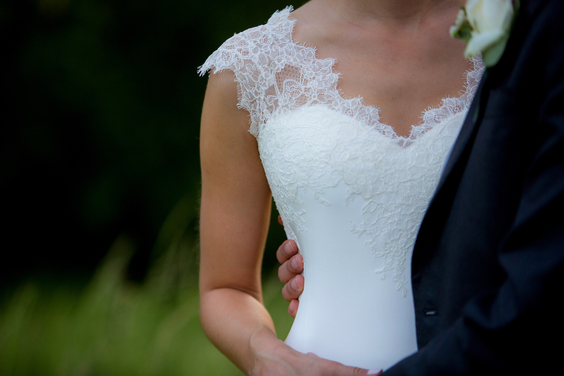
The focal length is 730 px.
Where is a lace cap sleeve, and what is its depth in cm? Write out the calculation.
Position in the image: (254, 64)
Edges: (248, 130), (277, 11)
Size in the image = √((277 - 248)² + (130 - 11)²) = 122 px
Real size ≈ 13.1 cm
Distance = focal length × real size / size in the image = 730 × 13.1 / 122 = 78.4 cm
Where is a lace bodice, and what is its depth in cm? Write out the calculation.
Position in the image: (340, 188)
Edges: (289, 7), (391, 362)
Size in the image = √((391 - 289)² + (362 - 7)²) = 369 px
Real size ≈ 37.8 cm
Distance = focal length × real size / size in the image = 730 × 37.8 / 369 = 74.8 cm
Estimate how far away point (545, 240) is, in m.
0.523
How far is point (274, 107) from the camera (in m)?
0.767
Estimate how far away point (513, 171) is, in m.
0.568
